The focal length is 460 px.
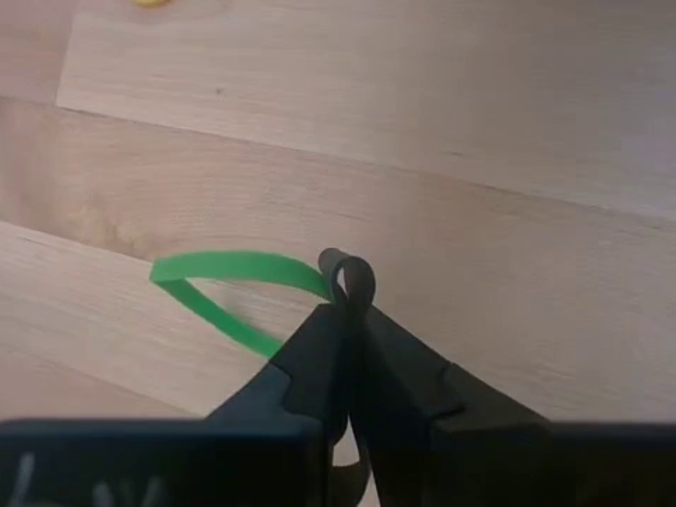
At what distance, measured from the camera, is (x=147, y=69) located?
15.9cm

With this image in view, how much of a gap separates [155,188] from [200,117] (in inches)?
1.15

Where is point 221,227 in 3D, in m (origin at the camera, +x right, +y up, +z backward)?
(-0.039, 0.009, -0.152)

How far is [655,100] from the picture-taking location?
129 millimetres

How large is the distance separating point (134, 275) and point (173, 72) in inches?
2.88

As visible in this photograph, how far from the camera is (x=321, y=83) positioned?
147 mm

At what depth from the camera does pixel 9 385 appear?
16.6cm

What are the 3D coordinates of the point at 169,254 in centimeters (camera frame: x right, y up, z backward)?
(-5.9, 0.0, -15.5)

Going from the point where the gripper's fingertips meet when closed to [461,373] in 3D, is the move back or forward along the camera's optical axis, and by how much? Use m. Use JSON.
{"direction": "back", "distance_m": 0.038}

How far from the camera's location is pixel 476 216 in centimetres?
13.7

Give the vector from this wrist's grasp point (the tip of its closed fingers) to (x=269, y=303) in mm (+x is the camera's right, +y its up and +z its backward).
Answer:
(-24, 2, -39)

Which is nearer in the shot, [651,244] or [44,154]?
[651,244]

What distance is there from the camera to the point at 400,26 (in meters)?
0.142

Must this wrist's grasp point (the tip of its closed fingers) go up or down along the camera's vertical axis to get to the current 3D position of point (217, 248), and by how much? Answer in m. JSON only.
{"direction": "up", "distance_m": 0.020}

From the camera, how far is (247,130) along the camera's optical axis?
0.151m

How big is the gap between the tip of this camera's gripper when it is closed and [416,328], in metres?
0.037

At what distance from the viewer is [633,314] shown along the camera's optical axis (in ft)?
0.423

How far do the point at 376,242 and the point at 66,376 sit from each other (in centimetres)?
12.4

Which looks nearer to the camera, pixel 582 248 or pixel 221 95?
pixel 582 248

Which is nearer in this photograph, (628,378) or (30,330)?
(628,378)

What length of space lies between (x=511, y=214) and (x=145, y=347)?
5.00 inches

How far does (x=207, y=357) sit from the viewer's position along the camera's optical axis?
0.498 feet

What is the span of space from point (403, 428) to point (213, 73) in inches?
5.17

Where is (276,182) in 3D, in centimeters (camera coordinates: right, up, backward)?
(-2.0, 2.3, -14.9)
